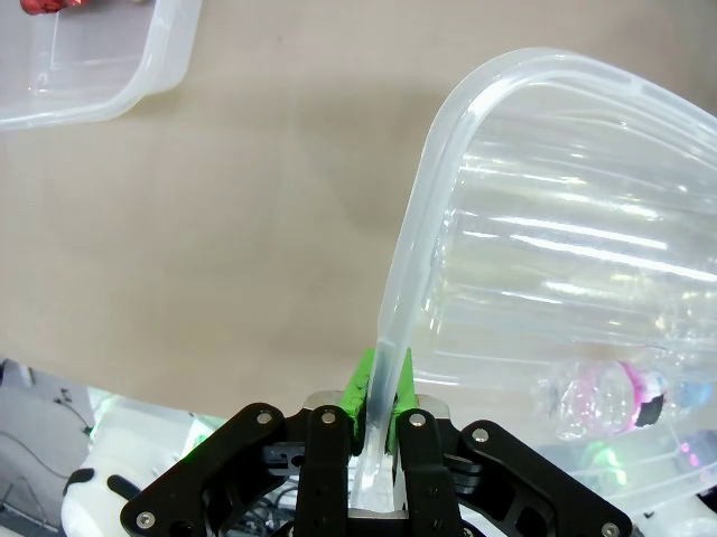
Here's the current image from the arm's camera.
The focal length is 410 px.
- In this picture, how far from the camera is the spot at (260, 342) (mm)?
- 338 millimeters
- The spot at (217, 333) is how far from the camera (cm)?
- 33.5 centimeters
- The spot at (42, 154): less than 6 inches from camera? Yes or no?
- no
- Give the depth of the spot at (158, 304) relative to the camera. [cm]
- 32.3 centimeters
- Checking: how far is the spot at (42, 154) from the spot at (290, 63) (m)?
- 0.234 meters
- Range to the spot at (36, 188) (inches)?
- 11.0 inches
